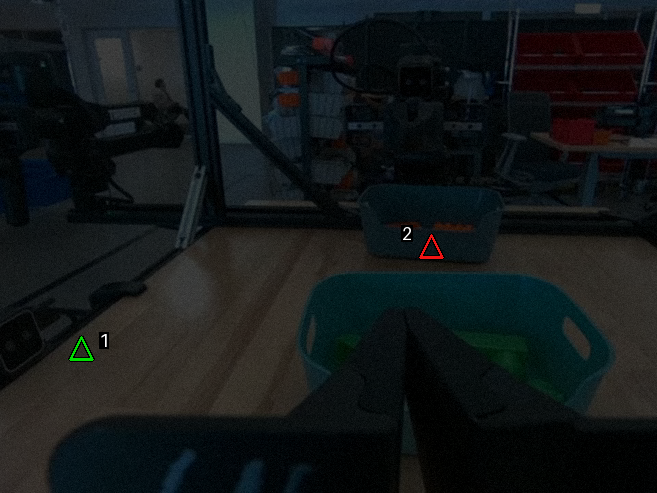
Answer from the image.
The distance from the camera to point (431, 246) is 23.0 inches.
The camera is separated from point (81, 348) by 17.2 inches.
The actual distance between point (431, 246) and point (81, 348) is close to 16.2 inches.
